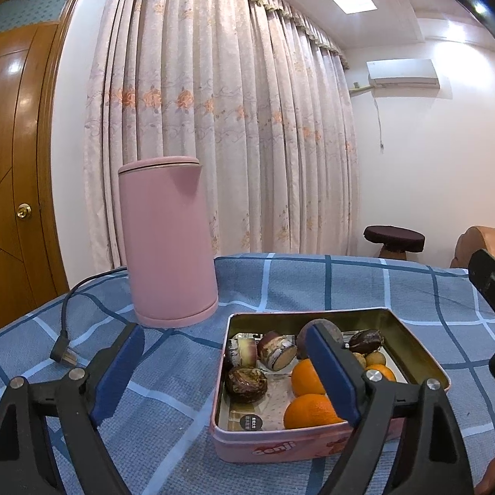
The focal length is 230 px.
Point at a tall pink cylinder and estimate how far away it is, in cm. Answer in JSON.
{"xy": [165, 222], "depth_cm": 28.0}
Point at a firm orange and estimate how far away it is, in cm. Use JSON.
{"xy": [311, 409], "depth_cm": 12.9}
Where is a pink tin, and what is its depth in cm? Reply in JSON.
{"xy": [412, 363], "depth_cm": 16.6}
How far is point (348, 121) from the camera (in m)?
1.840
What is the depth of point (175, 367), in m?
0.235
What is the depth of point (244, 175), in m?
1.184
